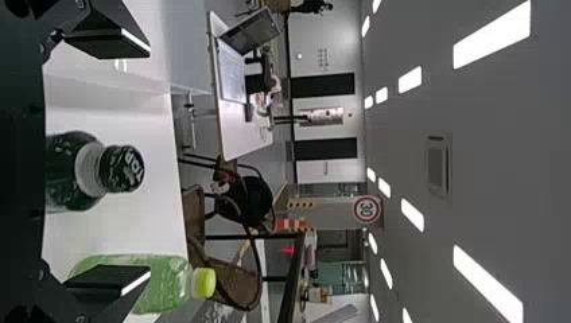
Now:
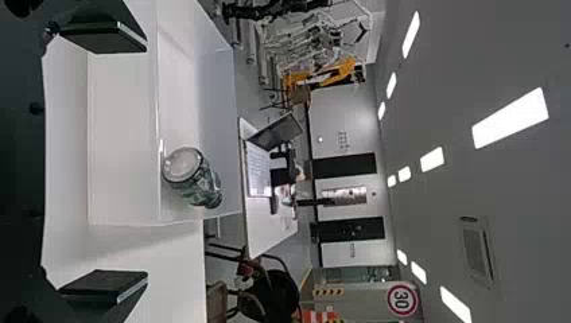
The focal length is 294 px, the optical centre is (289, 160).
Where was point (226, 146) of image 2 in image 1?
[192, 21]
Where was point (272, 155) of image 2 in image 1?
[247, 60]
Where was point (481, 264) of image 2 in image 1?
[440, 179]
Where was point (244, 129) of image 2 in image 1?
[215, 25]
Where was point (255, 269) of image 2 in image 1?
[231, 175]
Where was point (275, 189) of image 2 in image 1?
[250, 96]
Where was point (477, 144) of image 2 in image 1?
[456, 64]
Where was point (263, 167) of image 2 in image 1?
[237, 71]
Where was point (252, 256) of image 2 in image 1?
[227, 158]
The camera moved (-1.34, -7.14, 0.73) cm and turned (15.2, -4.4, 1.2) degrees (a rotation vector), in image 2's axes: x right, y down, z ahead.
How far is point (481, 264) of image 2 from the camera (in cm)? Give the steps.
Same point in image 1: (440, 179)
Lens distortion: small
Corrected for the turn = (440, 179) rotated by (-15.2, 4.4, -1.2) degrees = (481, 260)
Shift in y = 260 - 264 = -4 px, too small to triangulate
Depth by eye ≈ 351.0 cm
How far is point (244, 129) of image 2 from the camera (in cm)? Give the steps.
Same point in image 1: (215, 25)
Lens distortion: small
Corrected for the turn = (215, 25) rotated by (-15.2, 4.4, -1.2) degrees = (242, 113)
Shift in y = 113 - 129 = -16 px
Pixels from centre = 113 - 160 = -47 px
Depth = (focal length · move down - pixels from centre · move ahead) / shift = (294 · (-7.14) - (-47) · 0.73) / (-16) = (-2099.16 - (-34.31)) / (-16) = -2064.85 / (-16) = 129.1 cm
